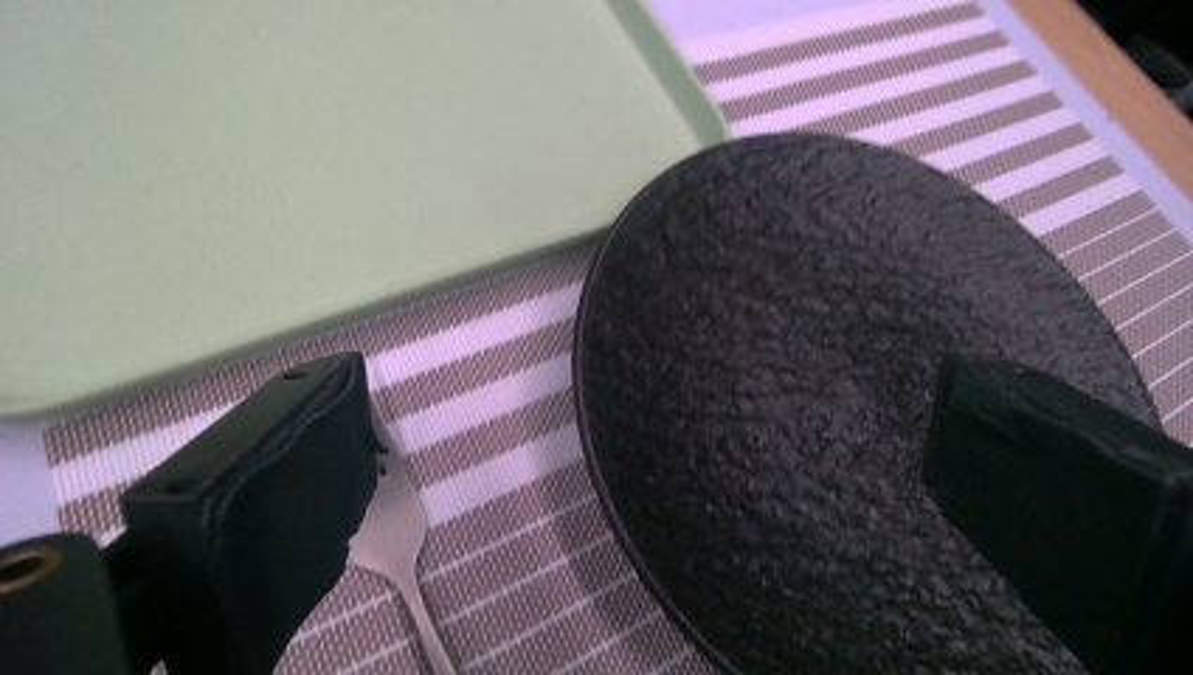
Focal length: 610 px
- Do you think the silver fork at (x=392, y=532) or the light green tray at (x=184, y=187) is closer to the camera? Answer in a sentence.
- Of the silver fork at (x=392, y=532) and the light green tray at (x=184, y=187), the shallower in depth is the silver fork.
